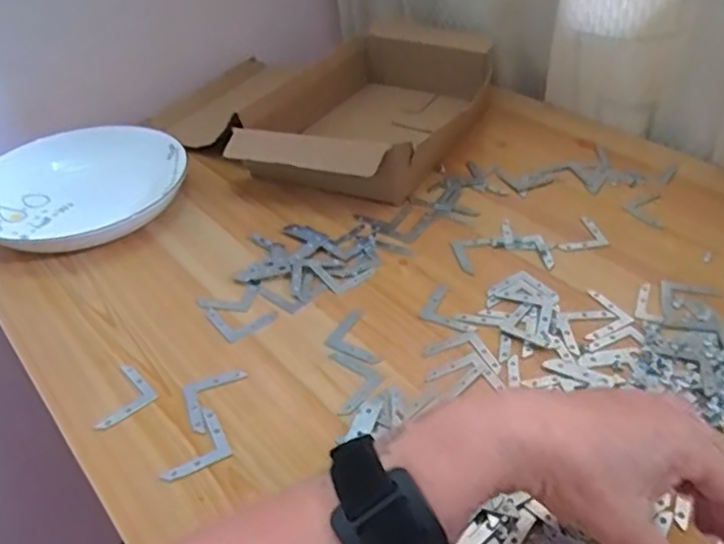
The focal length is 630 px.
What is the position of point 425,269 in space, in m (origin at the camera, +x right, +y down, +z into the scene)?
(0.053, -0.002, 0.521)

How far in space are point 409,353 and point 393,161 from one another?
0.652ft

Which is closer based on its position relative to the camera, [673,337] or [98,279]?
[673,337]

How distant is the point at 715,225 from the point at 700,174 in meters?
0.085

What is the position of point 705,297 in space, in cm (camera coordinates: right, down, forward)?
(26.0, 1.9, 47.9)

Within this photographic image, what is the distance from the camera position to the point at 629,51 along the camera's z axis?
0.656m

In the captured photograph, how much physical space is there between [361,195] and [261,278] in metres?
0.131

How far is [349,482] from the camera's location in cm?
26.0

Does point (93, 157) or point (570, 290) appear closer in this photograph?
point (570, 290)

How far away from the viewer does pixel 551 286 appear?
49.8 cm

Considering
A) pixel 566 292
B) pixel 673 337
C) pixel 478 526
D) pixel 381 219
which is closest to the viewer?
pixel 478 526

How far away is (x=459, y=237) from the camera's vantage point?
56.0cm

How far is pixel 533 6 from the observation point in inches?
30.97

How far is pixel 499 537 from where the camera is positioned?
0.333 metres

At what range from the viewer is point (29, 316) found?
50.5 centimetres

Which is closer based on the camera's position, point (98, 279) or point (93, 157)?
point (98, 279)

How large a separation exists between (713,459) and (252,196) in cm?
47.7

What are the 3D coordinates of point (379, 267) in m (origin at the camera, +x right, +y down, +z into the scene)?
(0.015, -0.004, 0.529)

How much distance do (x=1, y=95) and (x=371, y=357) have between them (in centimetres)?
47.0

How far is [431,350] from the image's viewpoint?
17.64 inches

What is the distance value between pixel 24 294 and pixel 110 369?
0.380ft

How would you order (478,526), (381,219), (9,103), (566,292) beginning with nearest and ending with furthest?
1. (478,526)
2. (566,292)
3. (381,219)
4. (9,103)

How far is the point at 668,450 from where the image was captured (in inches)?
10.20
